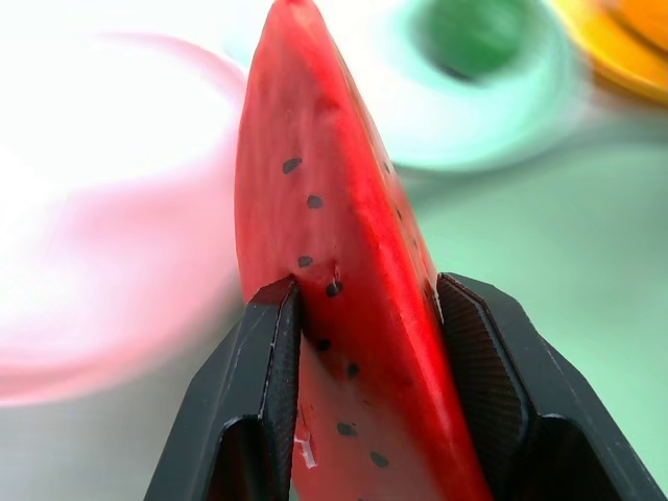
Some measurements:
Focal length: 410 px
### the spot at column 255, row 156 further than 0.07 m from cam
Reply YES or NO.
YES

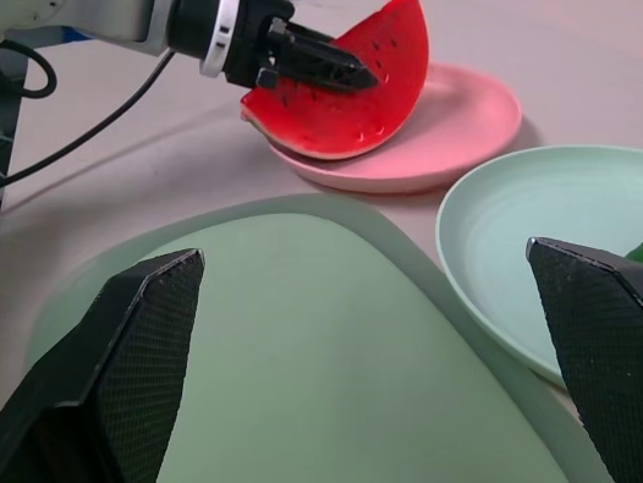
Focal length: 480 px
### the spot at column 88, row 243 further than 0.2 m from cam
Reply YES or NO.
YES

